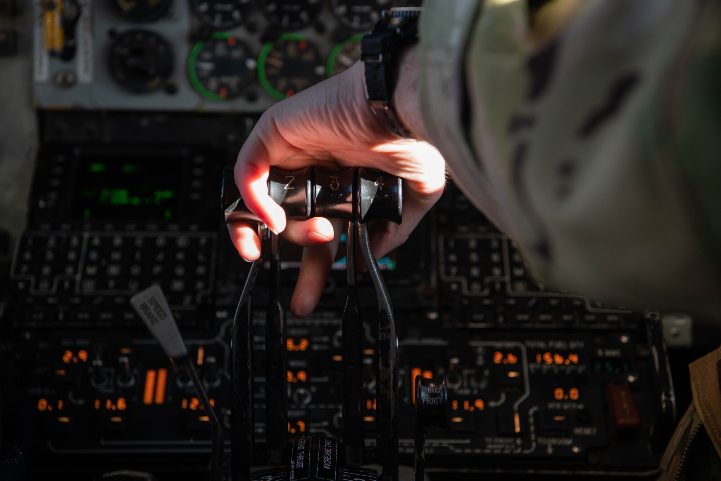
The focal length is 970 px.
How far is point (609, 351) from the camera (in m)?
0.905
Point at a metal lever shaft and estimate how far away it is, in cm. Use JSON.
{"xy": [352, 362], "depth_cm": 61.3}
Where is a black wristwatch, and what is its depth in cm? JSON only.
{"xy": [386, 62], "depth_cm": 55.9}
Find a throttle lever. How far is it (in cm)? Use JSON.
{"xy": [357, 210], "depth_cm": 61.5}
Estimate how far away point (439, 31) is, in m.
0.485
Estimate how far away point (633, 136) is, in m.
0.393
